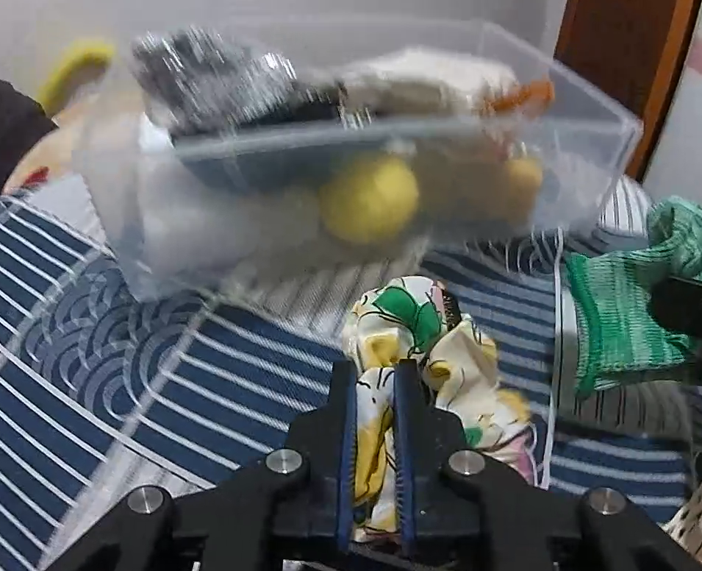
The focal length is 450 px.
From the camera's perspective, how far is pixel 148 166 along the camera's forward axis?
13.5 centimetres

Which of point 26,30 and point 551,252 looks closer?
point 551,252

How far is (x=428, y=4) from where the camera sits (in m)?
1.585

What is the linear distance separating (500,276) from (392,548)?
0.457 ft

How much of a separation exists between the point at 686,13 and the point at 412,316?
137.1cm

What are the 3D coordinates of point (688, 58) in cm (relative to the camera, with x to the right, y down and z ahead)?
(97.1, -64.8, 91.3)

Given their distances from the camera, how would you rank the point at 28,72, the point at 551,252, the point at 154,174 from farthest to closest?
the point at 28,72
the point at 551,252
the point at 154,174

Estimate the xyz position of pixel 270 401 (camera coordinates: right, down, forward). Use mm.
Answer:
(-30, 43, 161)

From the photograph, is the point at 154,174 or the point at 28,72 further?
the point at 28,72

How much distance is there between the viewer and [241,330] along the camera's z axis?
180 mm

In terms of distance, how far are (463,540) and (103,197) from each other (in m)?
0.146

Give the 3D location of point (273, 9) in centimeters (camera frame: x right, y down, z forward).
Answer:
(-28.3, -95.1, 135.1)

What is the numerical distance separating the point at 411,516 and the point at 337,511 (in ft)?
0.040

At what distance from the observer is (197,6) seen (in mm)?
1223

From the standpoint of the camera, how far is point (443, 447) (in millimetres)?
83

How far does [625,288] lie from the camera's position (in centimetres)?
15.5

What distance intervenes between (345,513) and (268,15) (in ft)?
5.379

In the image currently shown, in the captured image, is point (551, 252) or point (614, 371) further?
point (551, 252)

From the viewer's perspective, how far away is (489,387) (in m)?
0.122

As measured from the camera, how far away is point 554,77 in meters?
0.232

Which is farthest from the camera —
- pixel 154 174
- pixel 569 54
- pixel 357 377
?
pixel 569 54

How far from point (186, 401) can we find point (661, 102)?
141.2cm

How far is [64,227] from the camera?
0.674ft
